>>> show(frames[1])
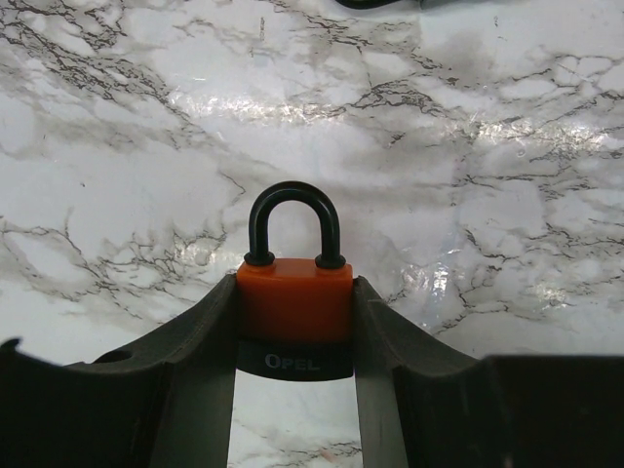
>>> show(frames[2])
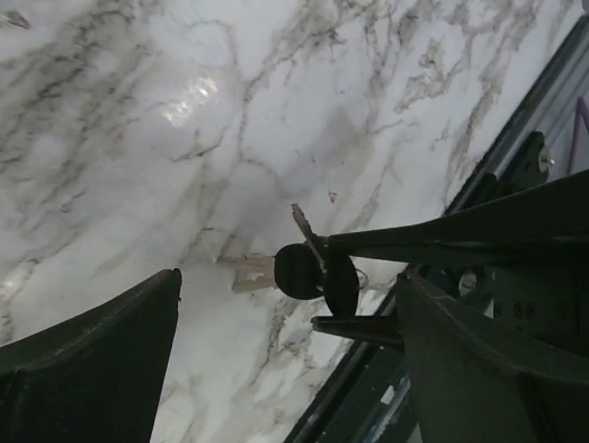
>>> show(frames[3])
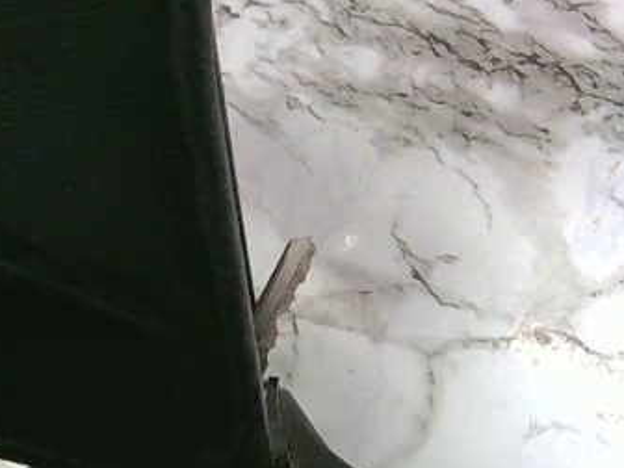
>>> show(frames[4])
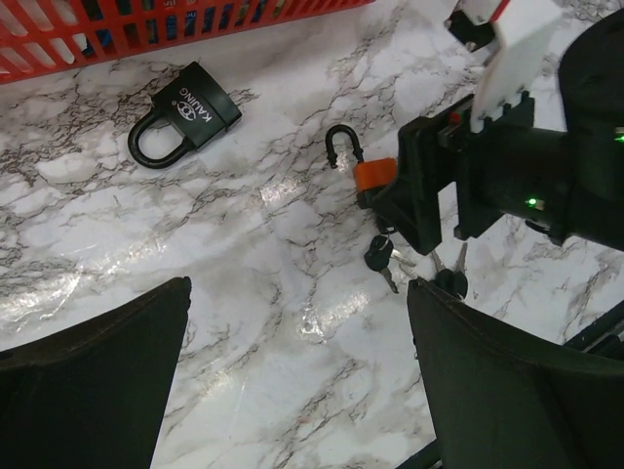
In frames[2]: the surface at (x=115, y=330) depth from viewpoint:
3.9 inches
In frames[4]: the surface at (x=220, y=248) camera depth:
12.9 inches
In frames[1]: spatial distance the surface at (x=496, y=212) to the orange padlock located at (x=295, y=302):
4.7 inches
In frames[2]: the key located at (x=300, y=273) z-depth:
7.3 inches
